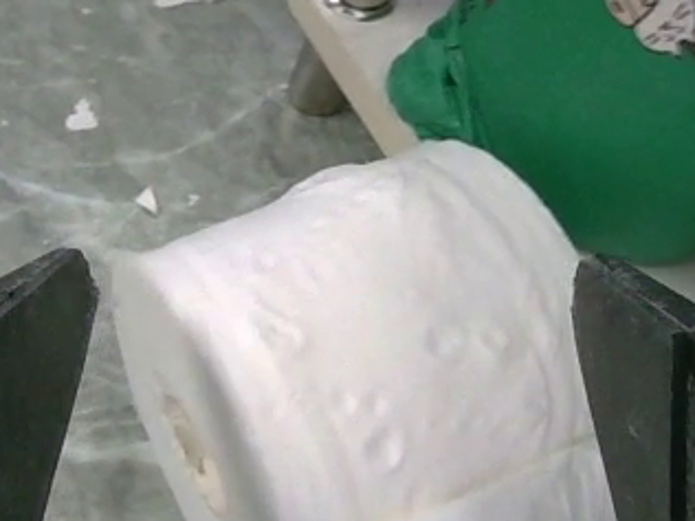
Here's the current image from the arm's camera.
- What is the true 3D distance from the point at (636, 40) to the point at (561, 273) (inches)? Use a full sentence.
- Measured point to point, the point at (636, 40) and the point at (561, 273) are 2.4 in apart.
- Quick one: depth of the point at (636, 40) (inches)? Use a full sentence.
- In camera coordinates, the point at (636, 40) has a depth of 8.1 in.
- Camera-to-point at (621, 38) range (inches)? Tell me briefly.
- The scene depth at the point at (621, 38) is 8.2 in.
- Determine whether the point at (579, 231) is positioned farther from the camera than the point at (179, 293).
- Yes.
